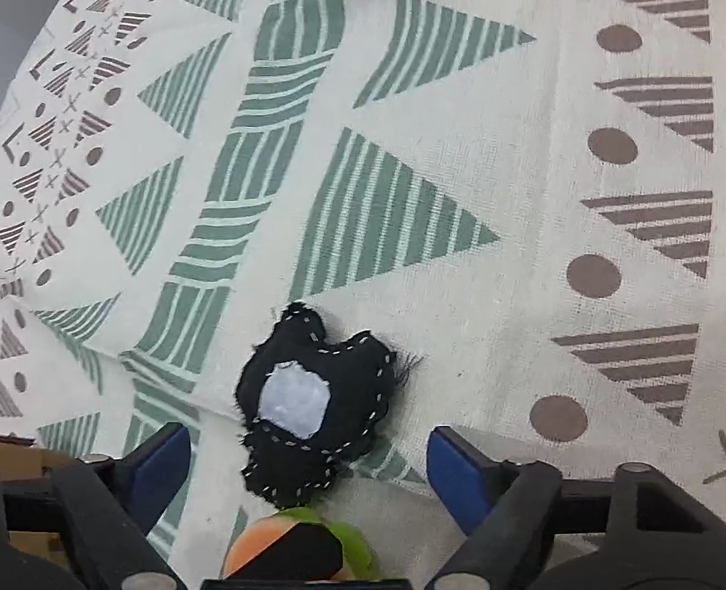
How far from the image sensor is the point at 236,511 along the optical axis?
0.189m

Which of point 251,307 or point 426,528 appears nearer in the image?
point 426,528

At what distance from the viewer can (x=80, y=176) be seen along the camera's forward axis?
32.2cm

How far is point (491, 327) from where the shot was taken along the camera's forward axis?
16.3cm

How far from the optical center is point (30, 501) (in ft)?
0.237

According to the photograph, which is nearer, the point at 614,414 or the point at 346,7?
the point at 614,414

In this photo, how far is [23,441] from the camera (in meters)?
0.233

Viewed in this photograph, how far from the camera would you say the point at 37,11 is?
1.100 meters

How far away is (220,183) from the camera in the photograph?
0.800 ft

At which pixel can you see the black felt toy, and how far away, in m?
(317, 402), 0.156 m

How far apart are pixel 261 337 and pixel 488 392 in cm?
8.4

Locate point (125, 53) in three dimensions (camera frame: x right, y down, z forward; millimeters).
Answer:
(-165, -174, 325)

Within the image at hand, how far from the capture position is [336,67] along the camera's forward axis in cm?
22.2

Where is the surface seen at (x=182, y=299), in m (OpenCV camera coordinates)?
(-0.080, 0.002, 0.230)

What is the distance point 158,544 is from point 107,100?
288 mm

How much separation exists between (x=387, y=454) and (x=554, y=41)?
0.157 meters

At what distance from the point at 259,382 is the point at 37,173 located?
0.320m

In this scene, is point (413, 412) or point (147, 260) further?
point (147, 260)
